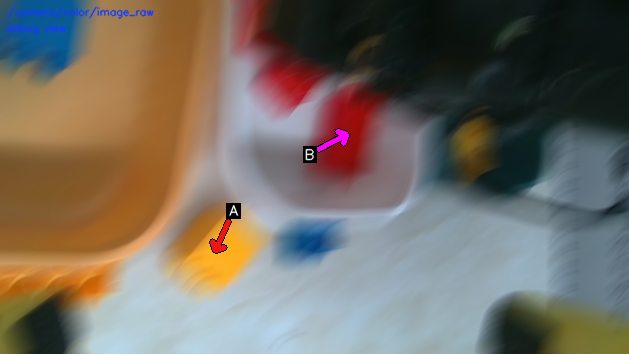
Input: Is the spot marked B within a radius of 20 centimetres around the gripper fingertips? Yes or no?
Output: no
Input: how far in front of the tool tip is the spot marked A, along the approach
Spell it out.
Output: fourteen centimetres
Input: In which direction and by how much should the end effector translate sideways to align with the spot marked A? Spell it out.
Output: four centimetres to the left
